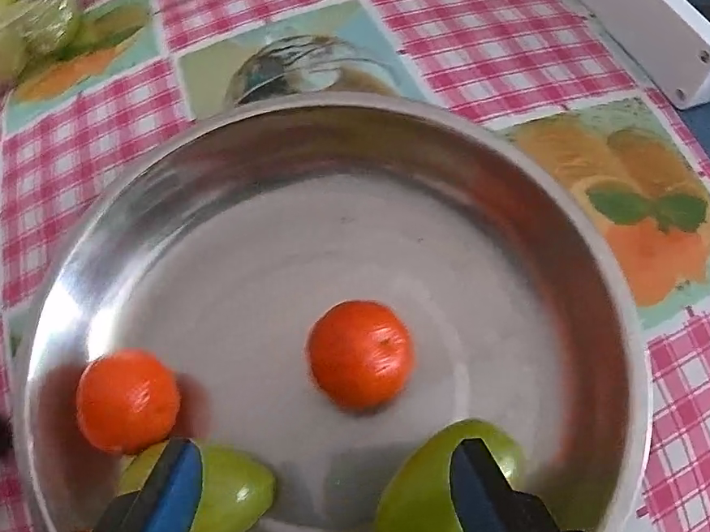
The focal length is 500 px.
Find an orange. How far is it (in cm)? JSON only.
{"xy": [358, 346], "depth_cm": 15.9}
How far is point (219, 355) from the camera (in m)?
0.196
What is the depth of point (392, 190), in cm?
20.4
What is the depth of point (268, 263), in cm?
20.5
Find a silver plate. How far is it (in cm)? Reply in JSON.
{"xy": [209, 259], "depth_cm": 20.8}
